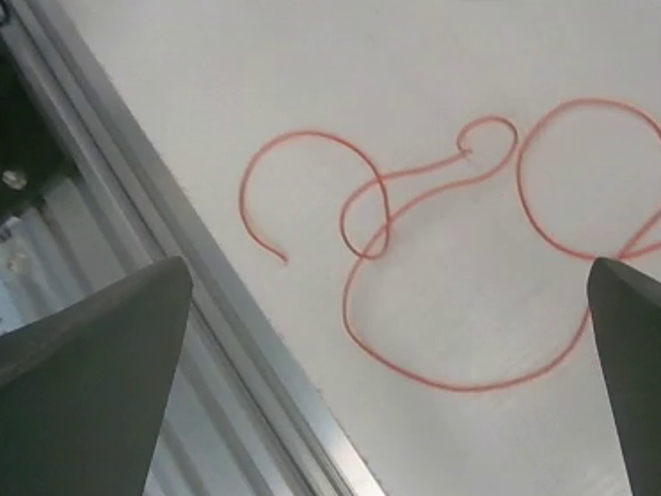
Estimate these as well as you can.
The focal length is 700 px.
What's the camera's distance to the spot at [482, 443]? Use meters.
0.350 m

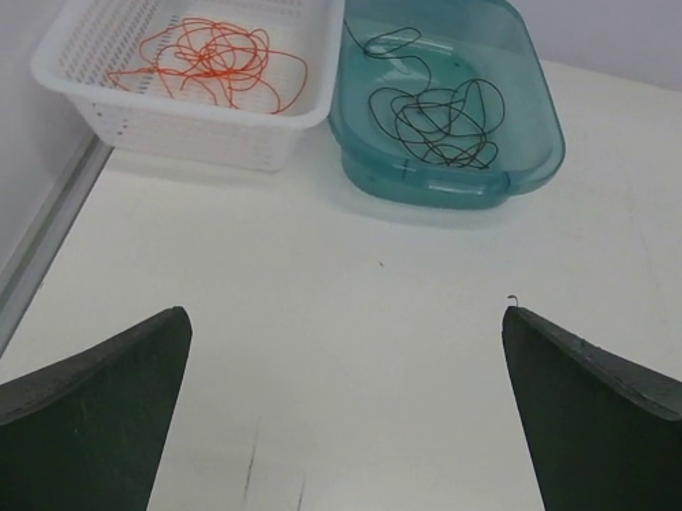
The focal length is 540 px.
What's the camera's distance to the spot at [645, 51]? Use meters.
0.759 m

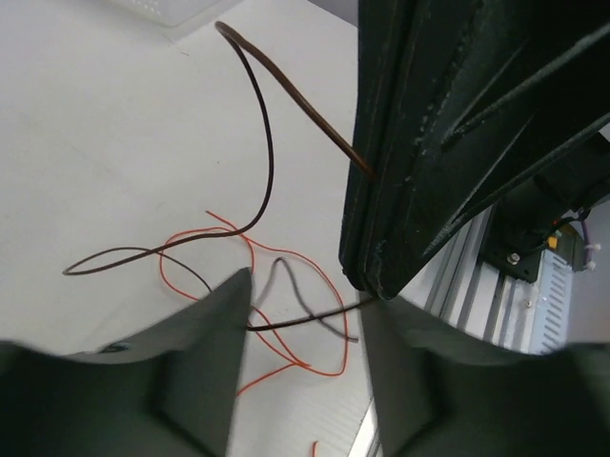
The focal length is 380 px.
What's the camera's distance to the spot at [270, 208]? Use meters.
0.404 m

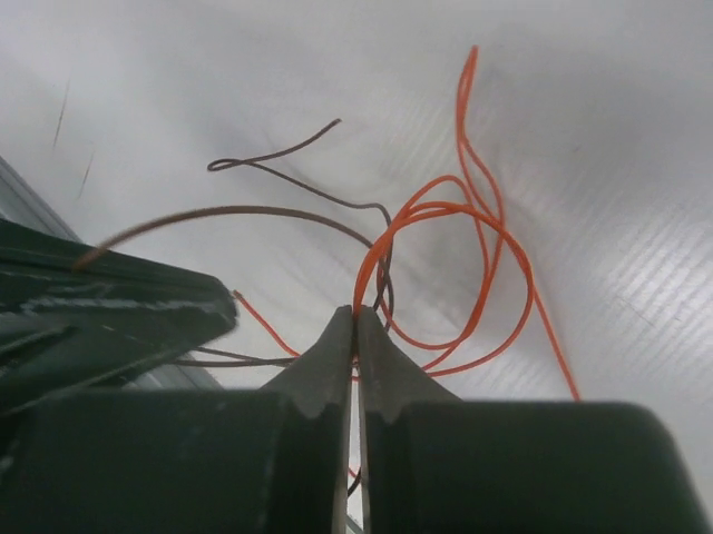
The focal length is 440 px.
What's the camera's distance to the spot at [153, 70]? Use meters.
0.252 m

